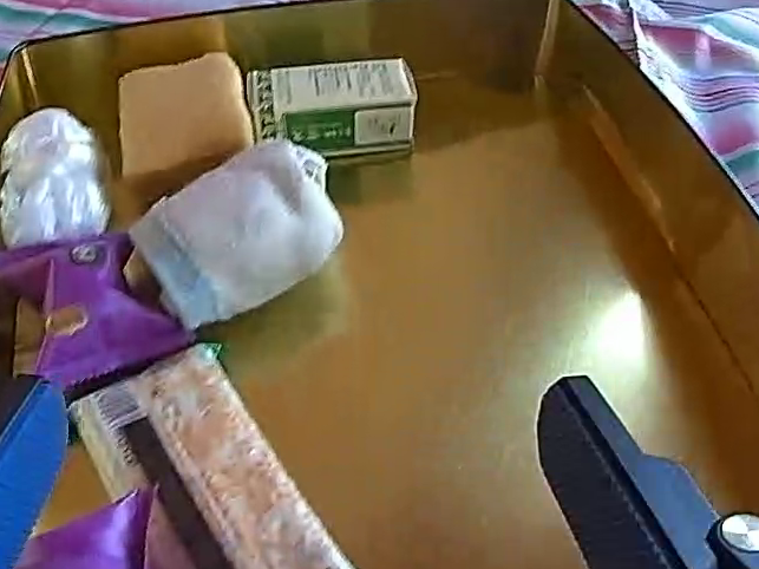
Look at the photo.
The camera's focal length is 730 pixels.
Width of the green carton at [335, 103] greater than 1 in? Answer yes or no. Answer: Yes.
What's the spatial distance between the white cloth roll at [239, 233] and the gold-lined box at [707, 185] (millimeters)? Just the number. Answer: 185
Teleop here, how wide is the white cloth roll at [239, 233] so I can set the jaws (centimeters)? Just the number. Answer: 7.0
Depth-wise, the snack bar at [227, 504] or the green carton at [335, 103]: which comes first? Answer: snack bar
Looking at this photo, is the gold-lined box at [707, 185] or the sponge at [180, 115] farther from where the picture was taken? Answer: sponge
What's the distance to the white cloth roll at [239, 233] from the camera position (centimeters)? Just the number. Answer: 24.9
